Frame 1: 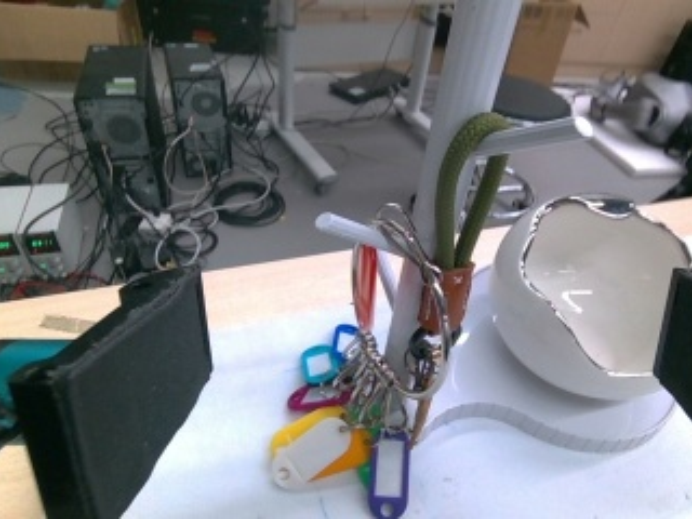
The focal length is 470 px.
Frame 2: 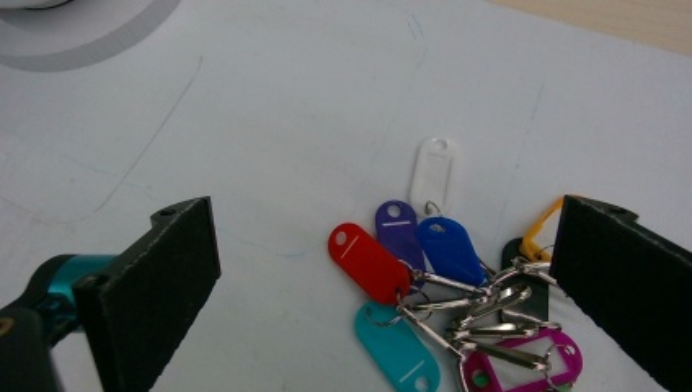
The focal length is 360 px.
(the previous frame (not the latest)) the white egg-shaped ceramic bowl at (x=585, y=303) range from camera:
0.34 meters
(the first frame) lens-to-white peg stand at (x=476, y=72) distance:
0.15 meters
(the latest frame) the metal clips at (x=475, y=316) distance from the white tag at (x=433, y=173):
0.07 meters
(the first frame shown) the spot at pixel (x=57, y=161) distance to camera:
1.64 meters
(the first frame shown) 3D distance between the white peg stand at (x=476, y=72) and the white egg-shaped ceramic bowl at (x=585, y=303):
0.25 meters
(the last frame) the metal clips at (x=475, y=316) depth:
0.16 meters
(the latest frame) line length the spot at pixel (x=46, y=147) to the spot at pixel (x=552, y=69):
0.31 meters
